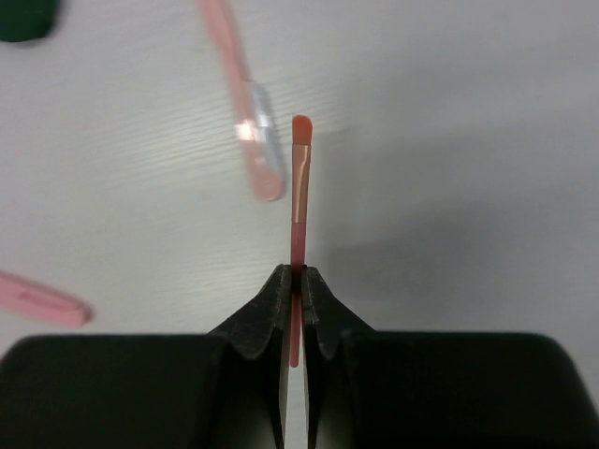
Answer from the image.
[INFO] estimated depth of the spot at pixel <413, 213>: 0.180 metres
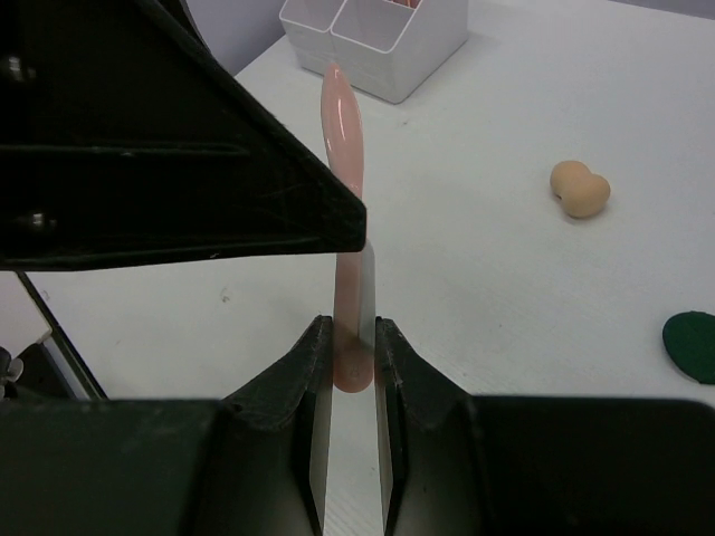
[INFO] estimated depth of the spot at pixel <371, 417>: 0.337 metres
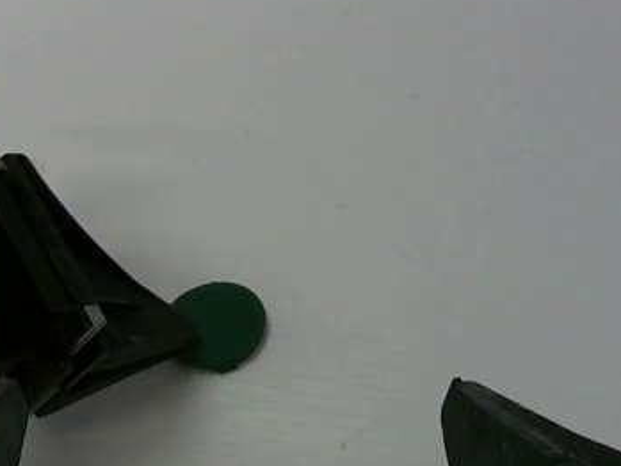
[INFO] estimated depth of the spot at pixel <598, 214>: 0.384 metres
